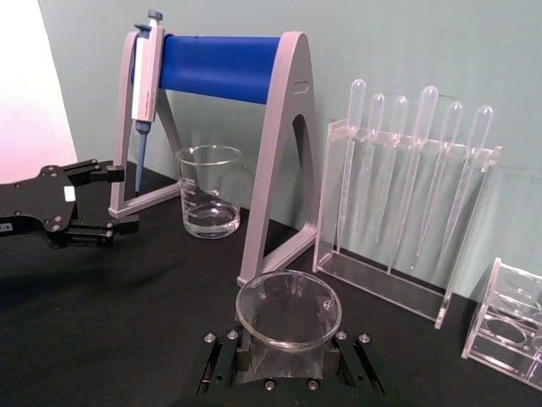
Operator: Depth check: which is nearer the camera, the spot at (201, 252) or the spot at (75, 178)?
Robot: Closer: the spot at (75, 178)
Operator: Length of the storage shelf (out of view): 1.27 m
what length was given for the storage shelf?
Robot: 1.27 m
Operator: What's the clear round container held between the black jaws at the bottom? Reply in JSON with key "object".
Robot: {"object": "glass beaker"}
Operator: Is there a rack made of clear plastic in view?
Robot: Yes, there's a clear plastic rack in view.
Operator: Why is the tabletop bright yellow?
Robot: It's not yellow, it's black.
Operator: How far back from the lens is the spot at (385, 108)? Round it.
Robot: 32 cm.
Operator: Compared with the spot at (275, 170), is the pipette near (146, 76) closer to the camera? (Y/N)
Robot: N
